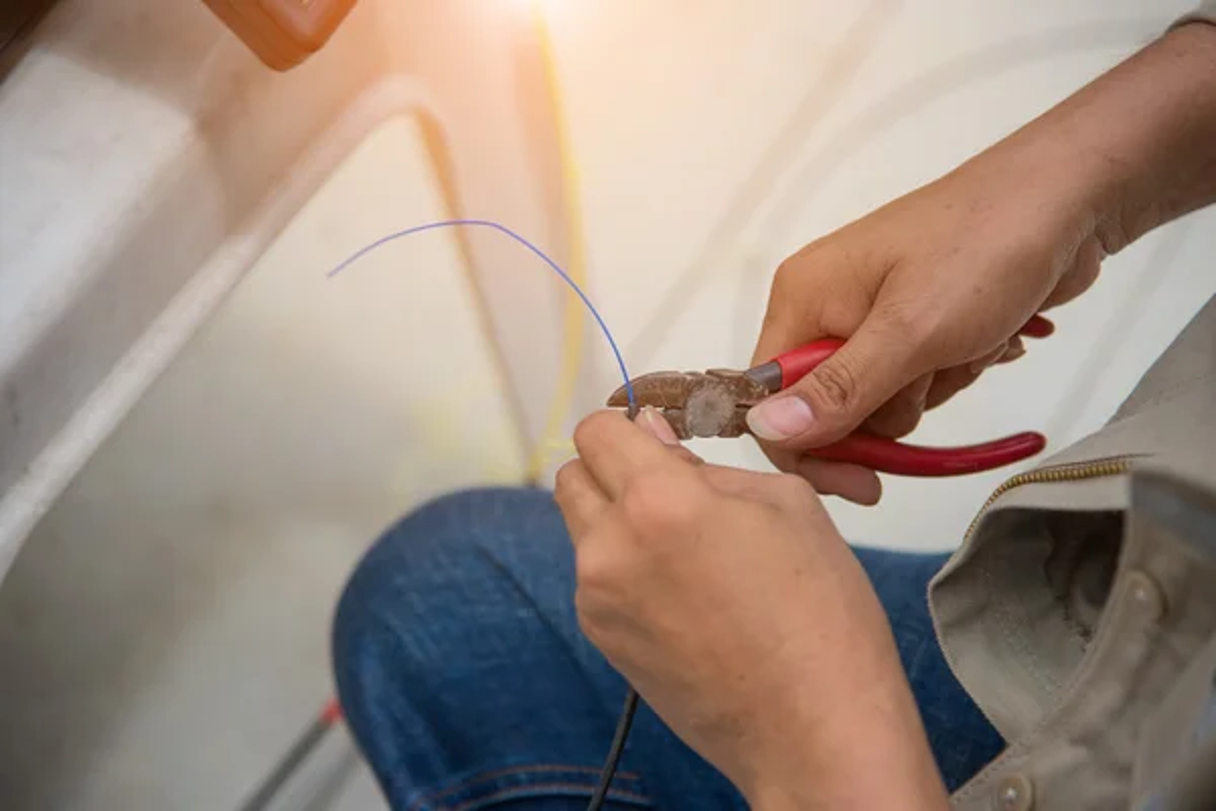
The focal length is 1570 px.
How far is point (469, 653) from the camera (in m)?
0.623
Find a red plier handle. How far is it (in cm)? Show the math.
Position in the image: (898, 451)
Edges: (748, 374), (1040, 451)
Size in the image = √((1040 − 748)² + (451 − 374)²) = 302 px
Actual size ≈ 11.4 cm
Depth = focal length × actual size ÷ size in the image = 1570 × 11.4 ÷ 302 = 59.3 cm
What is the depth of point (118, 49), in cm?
50.0
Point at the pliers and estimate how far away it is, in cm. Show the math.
Position in the image: (779, 374)
Edges: (617, 390), (1042, 447)
Size in the image = √((1042 − 617)² + (447 − 390)²) = 429 px
Actual size ≈ 15.4 cm
Depth = focal length × actual size ÷ size in the image = 1570 × 15.4 ÷ 429 = 56.4 cm
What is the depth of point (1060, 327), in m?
0.891
